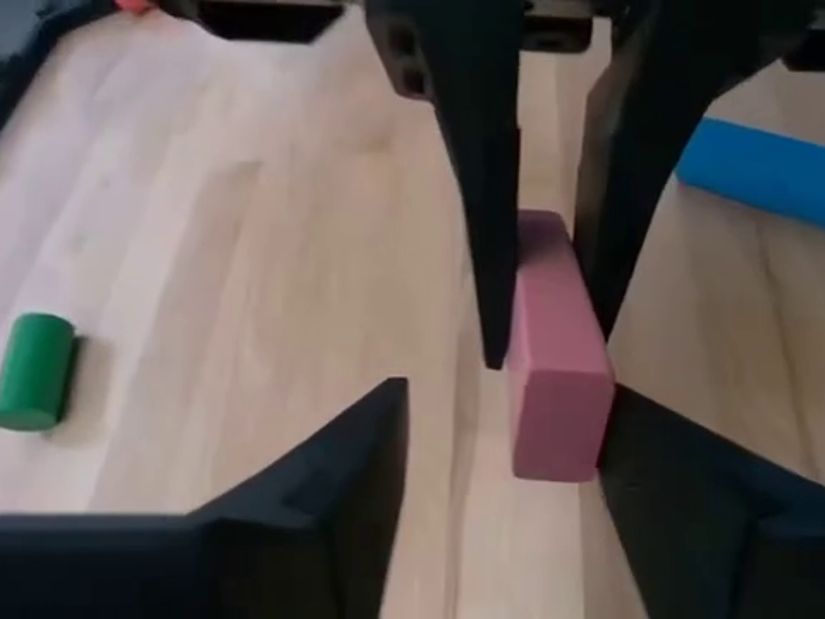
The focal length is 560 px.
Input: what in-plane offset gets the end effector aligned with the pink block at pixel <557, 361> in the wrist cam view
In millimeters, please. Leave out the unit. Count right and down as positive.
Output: (8, -18)
